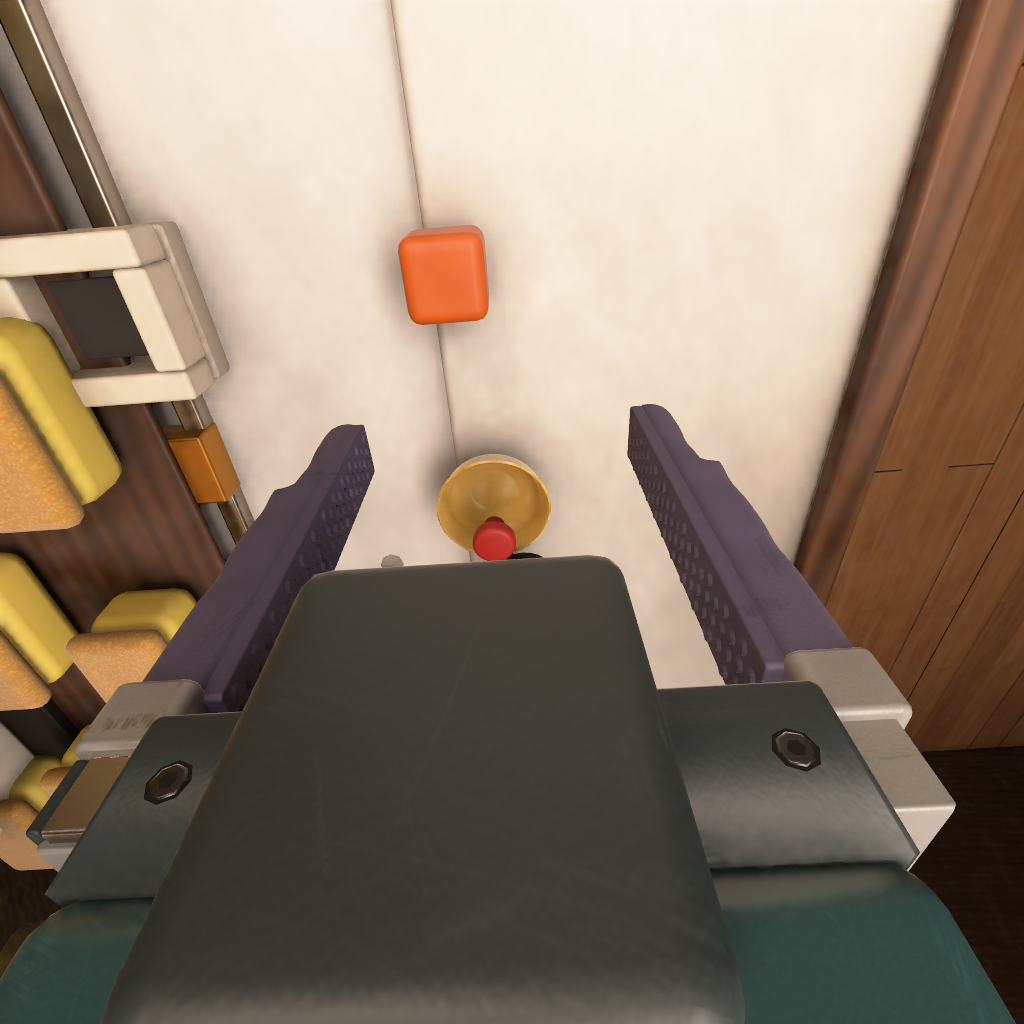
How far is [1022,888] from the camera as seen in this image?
6.223 ft

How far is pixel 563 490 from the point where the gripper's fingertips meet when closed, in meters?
0.291

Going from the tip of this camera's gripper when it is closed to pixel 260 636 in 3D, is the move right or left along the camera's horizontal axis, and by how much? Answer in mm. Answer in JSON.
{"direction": "left", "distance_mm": 40}

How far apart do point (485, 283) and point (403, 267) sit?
4.8 centimetres

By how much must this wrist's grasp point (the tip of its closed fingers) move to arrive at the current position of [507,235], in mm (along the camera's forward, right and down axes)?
(177, 1, -156)

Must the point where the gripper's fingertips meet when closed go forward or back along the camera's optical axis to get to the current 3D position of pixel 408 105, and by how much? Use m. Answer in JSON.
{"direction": "forward", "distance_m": 0.140}

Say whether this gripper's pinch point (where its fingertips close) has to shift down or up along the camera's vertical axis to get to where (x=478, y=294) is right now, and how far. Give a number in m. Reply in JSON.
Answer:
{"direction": "up", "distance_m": 0.107}

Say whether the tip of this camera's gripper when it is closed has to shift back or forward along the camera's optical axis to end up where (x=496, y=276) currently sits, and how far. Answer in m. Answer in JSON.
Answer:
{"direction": "forward", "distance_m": 0.191}

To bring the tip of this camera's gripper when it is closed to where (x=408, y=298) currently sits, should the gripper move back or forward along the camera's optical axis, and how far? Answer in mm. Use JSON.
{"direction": "forward", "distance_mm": 152}

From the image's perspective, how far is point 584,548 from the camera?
490 millimetres

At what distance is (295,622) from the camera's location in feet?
0.151

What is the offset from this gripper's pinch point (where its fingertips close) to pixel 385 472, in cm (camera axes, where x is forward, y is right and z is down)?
(29.0, -10.5, -1.1)

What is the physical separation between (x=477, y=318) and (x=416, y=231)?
0.063 meters

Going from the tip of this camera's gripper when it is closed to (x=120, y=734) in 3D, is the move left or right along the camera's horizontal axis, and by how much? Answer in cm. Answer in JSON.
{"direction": "left", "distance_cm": 4.9}

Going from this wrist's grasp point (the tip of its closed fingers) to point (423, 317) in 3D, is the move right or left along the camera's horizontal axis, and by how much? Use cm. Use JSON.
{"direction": "left", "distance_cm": 5.0}

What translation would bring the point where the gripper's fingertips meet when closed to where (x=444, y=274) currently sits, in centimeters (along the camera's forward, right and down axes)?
(14.3, -3.5, -11.6)

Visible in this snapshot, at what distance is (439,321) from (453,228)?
0.182 feet

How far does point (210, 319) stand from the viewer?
0.379 metres

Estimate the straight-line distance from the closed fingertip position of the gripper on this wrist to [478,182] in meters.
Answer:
0.242

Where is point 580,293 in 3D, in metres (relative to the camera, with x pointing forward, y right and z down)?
(0.365, 0.047, -0.150)
